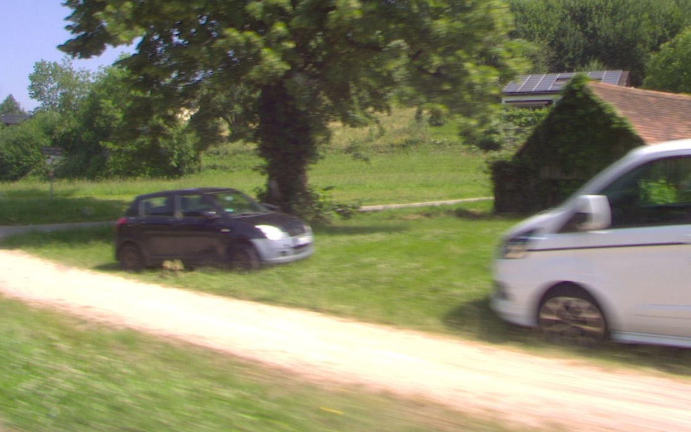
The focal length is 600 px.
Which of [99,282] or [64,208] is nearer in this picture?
[99,282]

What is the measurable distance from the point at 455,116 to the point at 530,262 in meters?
7.59

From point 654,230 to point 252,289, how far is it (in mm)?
5275

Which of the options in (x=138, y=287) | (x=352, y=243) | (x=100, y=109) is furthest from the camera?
(x=100, y=109)

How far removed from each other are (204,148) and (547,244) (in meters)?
11.1

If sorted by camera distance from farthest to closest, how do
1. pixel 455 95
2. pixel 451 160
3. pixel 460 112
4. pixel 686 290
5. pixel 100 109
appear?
pixel 100 109 → pixel 451 160 → pixel 455 95 → pixel 460 112 → pixel 686 290

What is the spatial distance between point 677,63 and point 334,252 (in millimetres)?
51161

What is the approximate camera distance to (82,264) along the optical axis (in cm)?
1213

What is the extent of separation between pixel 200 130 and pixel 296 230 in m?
6.28

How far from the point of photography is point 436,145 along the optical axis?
67.6m

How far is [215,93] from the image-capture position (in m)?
16.6

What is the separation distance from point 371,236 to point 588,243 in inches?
308

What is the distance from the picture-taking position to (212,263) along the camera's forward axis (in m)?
10.4

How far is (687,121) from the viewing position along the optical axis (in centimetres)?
2006

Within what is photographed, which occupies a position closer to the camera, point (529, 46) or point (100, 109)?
point (529, 46)

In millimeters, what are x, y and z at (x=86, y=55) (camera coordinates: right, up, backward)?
(-7561, 4519, -17472)

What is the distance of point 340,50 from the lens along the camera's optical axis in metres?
18.1

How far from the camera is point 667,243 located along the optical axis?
5.13 metres

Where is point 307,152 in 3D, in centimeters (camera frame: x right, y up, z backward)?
(-117, 188, -1844)

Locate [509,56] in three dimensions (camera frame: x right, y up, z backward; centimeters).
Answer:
(371, 346, -1322)

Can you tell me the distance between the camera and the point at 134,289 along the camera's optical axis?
9.23 meters

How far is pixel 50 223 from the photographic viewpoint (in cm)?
2222

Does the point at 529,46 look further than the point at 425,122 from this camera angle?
No
